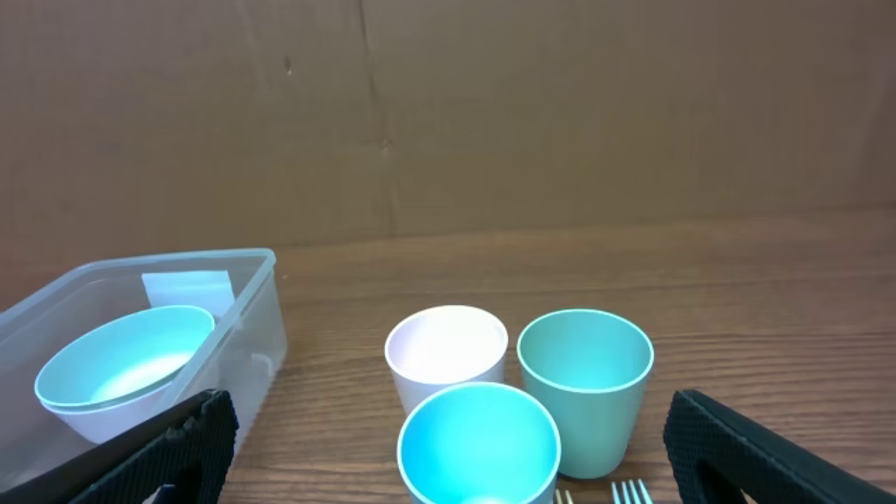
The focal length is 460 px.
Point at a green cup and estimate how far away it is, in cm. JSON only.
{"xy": [583, 349], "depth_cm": 30.6}
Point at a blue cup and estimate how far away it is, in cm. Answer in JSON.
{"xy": [480, 436], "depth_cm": 25.2}
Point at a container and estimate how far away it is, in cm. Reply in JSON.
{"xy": [219, 280], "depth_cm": 40.3}
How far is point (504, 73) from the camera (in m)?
0.541
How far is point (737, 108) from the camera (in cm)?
54.5
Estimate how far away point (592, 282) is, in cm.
48.8
